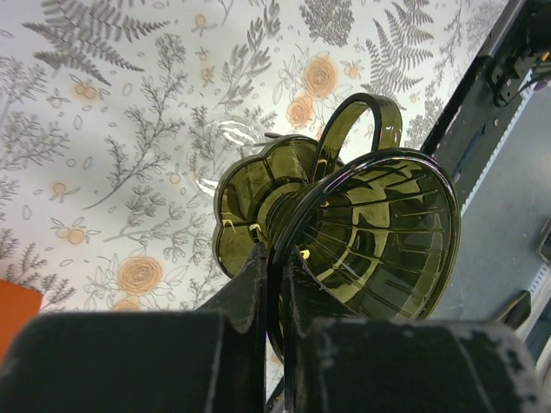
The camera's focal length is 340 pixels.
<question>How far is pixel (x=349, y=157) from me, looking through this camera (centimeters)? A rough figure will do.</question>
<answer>Around 39 centimeters</answer>
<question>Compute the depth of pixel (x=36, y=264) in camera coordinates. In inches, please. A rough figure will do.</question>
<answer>Around 11 inches</answer>
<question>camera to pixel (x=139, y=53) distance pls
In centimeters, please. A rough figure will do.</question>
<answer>Around 27 centimeters</answer>
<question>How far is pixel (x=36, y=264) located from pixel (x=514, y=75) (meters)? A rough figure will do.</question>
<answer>Around 0.61 meters</answer>
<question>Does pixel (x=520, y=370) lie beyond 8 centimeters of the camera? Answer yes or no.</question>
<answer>No</answer>
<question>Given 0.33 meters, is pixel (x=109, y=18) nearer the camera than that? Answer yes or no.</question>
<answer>Yes</answer>
